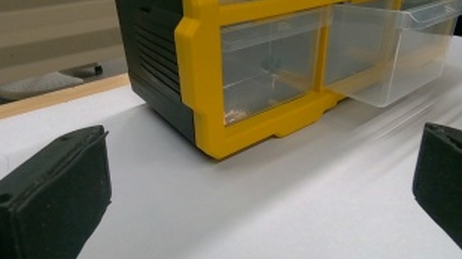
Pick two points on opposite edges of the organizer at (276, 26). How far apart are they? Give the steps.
Actual size ≈ 30.1 cm
Edge pixels: (125, 48), (446, 48)
Size in the image = 446 - 125 = 321 px
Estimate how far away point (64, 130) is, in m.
0.32
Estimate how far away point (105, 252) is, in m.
0.19
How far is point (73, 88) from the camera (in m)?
0.42
